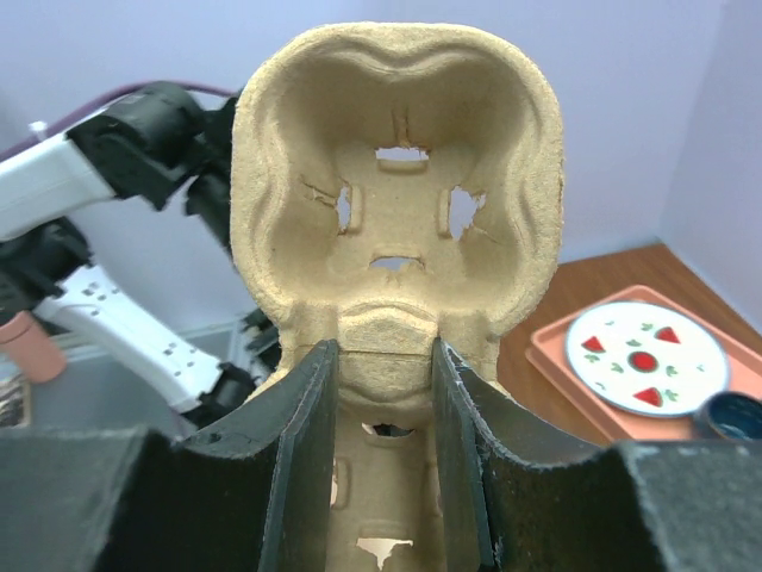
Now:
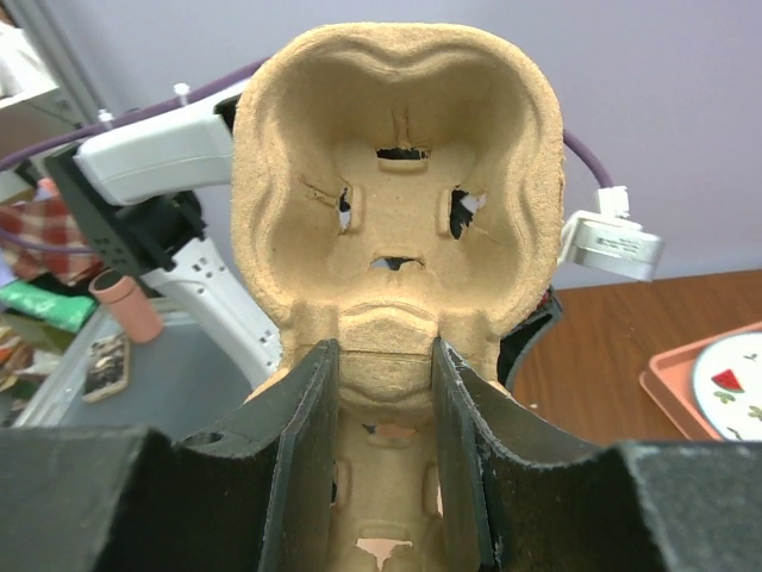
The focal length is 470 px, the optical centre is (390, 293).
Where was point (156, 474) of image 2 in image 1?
on the gripper
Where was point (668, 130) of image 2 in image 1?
hidden
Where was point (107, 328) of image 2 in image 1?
[2, 371]
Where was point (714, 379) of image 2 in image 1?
[583, 345]
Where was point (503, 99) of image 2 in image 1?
moved
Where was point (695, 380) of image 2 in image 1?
[569, 348]
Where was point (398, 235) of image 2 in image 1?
moved
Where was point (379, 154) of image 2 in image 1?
moved
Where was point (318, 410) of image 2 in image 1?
on the gripper
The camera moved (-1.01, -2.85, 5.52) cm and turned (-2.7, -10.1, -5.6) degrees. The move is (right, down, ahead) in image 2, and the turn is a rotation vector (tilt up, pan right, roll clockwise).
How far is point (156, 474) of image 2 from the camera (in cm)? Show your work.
Same point in image 1: it moves with the camera, so can't triangulate
Estimated depth ≈ 3.6 cm
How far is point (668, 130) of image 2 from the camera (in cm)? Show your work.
Same point in image 1: hidden, so can't triangulate
Estimated depth ≈ 62.7 cm
